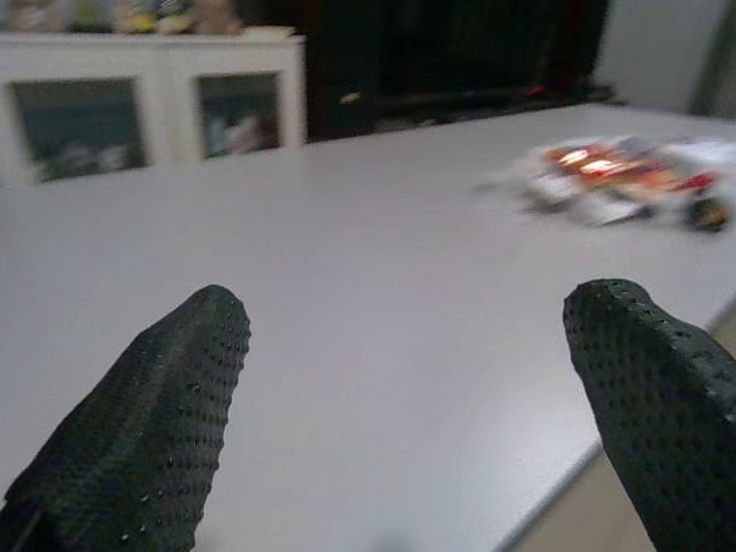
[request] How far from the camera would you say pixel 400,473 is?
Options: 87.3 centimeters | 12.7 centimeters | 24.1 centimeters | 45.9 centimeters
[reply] 24.1 centimeters
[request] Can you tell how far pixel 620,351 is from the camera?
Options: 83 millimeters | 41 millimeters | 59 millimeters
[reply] 83 millimeters
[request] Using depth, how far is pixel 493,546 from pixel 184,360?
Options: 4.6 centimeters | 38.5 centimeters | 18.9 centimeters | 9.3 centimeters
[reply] 18.9 centimeters
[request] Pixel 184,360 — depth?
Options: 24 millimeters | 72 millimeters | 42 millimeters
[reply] 72 millimeters
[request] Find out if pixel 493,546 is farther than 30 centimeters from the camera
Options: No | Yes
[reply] No
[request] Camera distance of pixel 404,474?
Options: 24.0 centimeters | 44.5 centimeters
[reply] 24.0 centimeters
